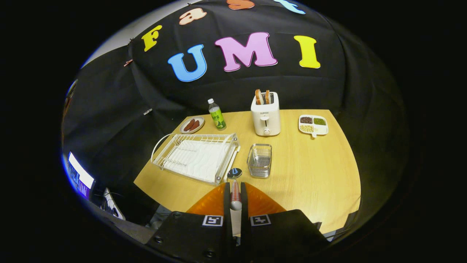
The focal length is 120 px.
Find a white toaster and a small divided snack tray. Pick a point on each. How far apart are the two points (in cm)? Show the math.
White toaster: at (266, 117), depth ≈ 46.2 cm
Small divided snack tray: at (312, 122), depth ≈ 50.7 cm
Offset in the image plane ≈ 25.6 cm
Depth offset = 50.7 − 46.2 = 4.5 cm
Straight-line distance = √(offset in the image plane² + depth offset²) = √(25.6² + 4.5²) = 26.0 cm
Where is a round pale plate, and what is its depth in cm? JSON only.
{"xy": [198, 118], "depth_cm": 88.2}
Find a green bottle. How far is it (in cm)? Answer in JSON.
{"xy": [214, 110], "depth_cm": 60.8}
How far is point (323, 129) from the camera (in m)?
0.455
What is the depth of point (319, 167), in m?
0.335
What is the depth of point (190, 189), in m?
0.412
